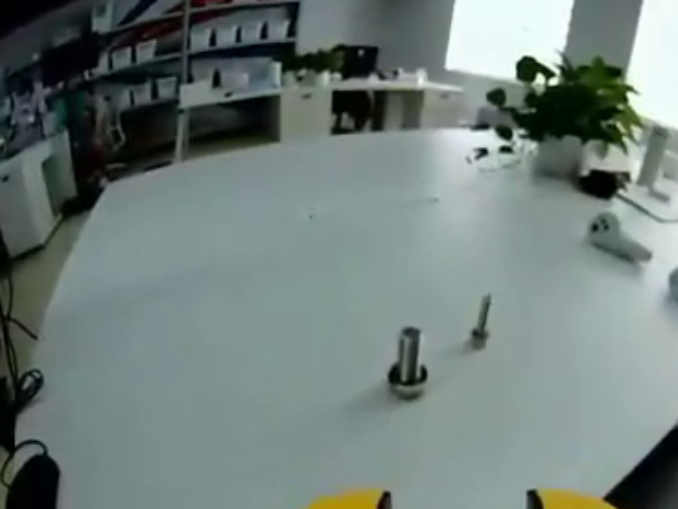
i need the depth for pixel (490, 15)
Looks like 3.55m.

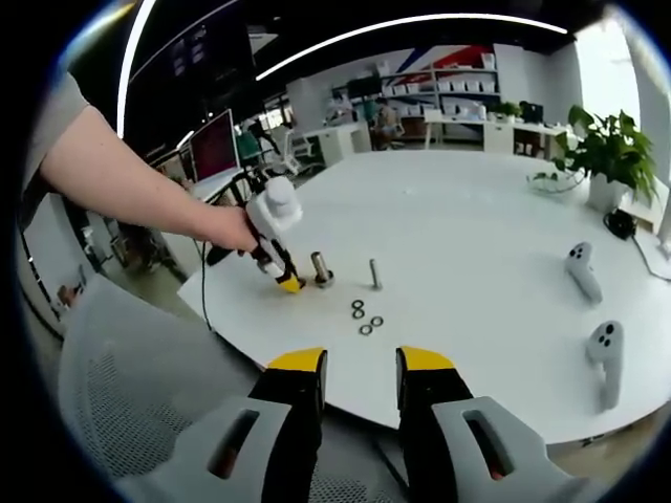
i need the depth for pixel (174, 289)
Looks like 1.95m.

